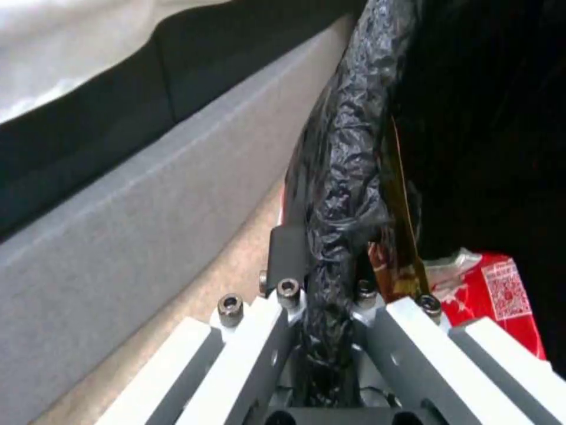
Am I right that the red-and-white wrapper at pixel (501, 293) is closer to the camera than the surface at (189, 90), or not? yes
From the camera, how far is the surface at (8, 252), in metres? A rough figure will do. Estimated at 0.27 m.
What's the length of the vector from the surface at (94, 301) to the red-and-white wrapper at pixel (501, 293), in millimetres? Straight line: 423 mm.
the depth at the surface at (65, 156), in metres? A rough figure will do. About 0.29 m from the camera.
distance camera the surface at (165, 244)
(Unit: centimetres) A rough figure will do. 41 cm, roughly.
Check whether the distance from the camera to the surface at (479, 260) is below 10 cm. no
